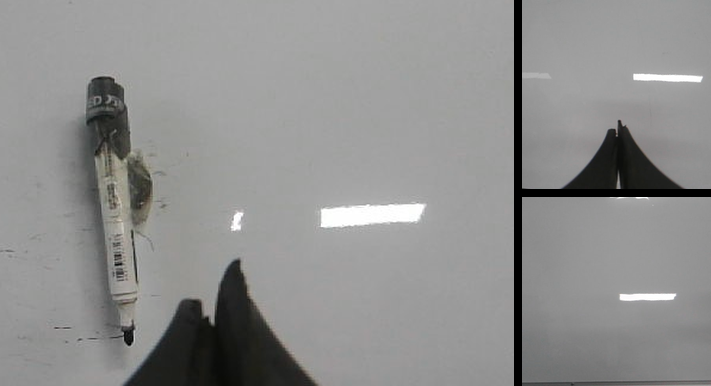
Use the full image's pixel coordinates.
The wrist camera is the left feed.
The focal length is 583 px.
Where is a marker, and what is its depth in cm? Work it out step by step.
Location: (113, 215)
Edge pixels: (102, 77), (131, 344)
Apparent span = √((131 - 102)² + (344 - 77)²) = 269 px
True span ≈ 13.7 cm
Distance from the camera = focal length × true span / apparent span = 583 × 13.7 / 269 = 29.7 cm
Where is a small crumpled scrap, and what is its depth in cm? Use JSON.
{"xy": [141, 191], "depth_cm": 31.2}
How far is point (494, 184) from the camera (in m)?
0.333
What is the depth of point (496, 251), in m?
0.327
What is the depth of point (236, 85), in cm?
33.5
